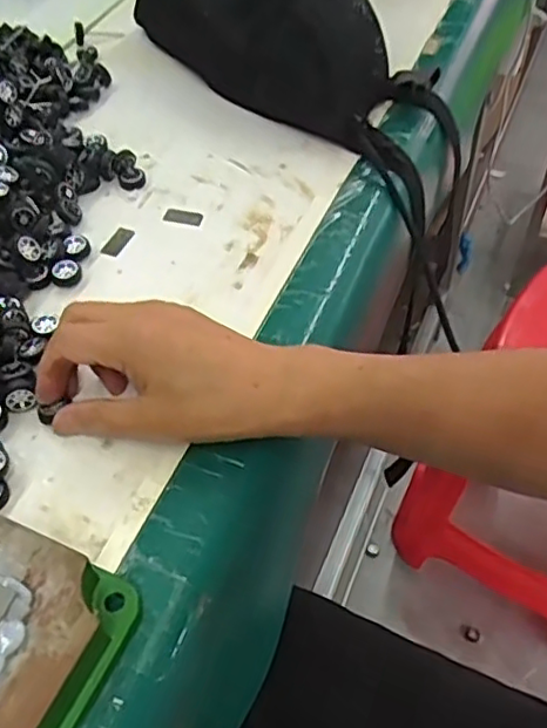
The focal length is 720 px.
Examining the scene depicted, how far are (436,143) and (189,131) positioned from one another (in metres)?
0.204

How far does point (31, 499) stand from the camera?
0.365m

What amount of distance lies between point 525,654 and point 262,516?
2.839 feet

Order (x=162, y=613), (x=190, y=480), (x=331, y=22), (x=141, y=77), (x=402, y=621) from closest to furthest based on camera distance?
(x=162, y=613) < (x=190, y=480) < (x=331, y=22) < (x=141, y=77) < (x=402, y=621)

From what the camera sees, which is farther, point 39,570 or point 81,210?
point 81,210

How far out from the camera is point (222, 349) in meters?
0.364

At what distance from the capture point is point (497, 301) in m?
1.550

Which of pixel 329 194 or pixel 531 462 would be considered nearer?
pixel 531 462

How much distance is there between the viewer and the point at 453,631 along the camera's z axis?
112.3 centimetres

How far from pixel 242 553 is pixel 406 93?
41.3 cm

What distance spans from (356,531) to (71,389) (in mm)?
865

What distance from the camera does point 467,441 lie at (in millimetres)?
352

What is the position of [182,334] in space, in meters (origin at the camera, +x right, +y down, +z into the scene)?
(-0.047, -0.015, 0.363)

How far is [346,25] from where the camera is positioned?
57.9cm

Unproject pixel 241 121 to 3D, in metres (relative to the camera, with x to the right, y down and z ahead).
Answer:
(-0.027, -0.200, 0.590)

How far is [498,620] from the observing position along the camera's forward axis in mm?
1101

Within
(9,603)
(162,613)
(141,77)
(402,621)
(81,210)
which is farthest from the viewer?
(402,621)

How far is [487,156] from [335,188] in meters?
0.841

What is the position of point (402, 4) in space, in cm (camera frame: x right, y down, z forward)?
(16.1, -45.4, 91.3)

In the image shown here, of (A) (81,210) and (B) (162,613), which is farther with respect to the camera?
(A) (81,210)

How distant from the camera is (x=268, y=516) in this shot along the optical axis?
0.408 m

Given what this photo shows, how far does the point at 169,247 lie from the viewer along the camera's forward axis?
19.40 inches

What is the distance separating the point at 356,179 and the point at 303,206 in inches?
2.03
